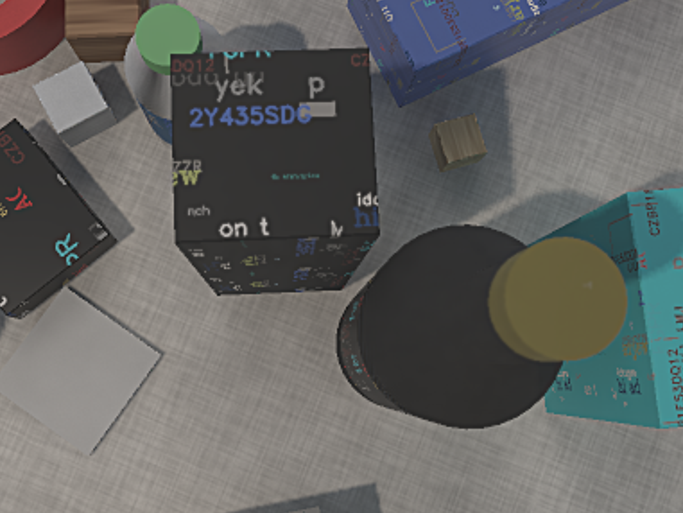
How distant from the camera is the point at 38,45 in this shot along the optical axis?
0.504 meters

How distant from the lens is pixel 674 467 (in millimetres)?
513

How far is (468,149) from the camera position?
505 mm

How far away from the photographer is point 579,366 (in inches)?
17.60
